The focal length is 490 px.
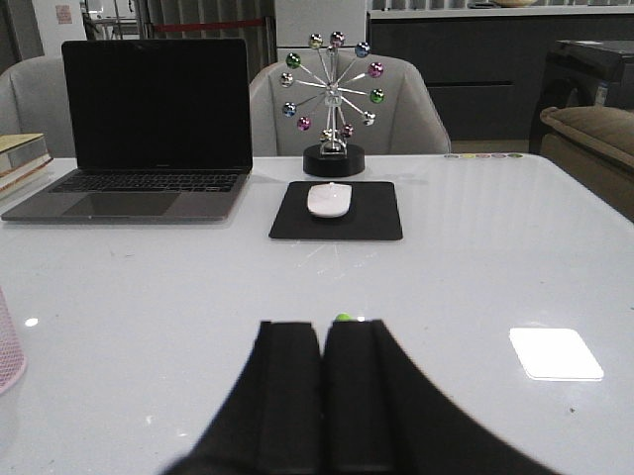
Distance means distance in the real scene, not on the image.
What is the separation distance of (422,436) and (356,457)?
11mm

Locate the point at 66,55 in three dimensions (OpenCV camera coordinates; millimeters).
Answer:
(-391, -270, 781)

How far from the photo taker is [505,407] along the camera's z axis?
33.9 cm

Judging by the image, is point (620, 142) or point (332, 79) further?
point (620, 142)

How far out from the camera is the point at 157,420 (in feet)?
1.112

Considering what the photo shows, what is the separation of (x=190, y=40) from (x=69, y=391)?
57.1cm

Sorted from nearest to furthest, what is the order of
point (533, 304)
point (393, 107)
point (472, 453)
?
point (472, 453), point (533, 304), point (393, 107)

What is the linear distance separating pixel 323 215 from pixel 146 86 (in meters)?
0.391

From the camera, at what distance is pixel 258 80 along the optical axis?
103.1 centimetres

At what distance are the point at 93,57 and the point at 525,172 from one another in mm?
709

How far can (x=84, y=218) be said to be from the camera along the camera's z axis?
0.645 metres

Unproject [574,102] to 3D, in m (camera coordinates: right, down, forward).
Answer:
(0.941, -0.447, 1.778)

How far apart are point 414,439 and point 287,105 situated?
742mm

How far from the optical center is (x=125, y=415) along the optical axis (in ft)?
1.130

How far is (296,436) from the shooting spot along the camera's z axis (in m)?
0.078

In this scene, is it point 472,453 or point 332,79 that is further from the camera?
point 332,79

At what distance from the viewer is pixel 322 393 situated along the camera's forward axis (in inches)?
3.61

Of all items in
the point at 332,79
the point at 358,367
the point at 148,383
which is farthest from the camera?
the point at 332,79

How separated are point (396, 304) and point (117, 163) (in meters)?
0.581

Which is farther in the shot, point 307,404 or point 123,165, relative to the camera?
point 123,165

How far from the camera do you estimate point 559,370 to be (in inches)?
14.59

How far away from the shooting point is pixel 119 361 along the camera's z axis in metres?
0.395

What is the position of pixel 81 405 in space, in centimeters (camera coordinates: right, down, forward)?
(-16.7, 12.9, 35.5)
